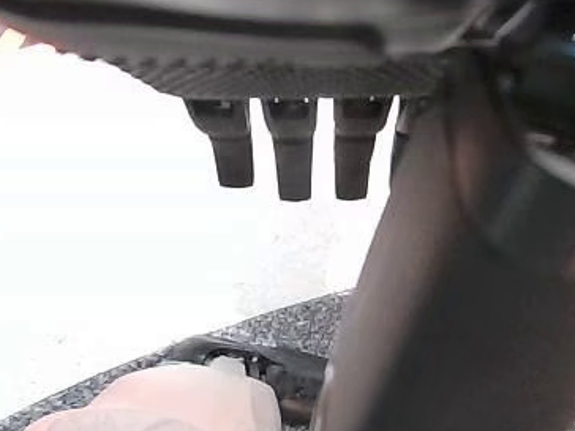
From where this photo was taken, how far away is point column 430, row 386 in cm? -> ~6.9 centimeters
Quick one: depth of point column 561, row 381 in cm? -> ~6.3 centimeters
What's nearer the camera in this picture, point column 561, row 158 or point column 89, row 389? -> point column 561, row 158
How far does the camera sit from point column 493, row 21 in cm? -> ~6.4 centimeters
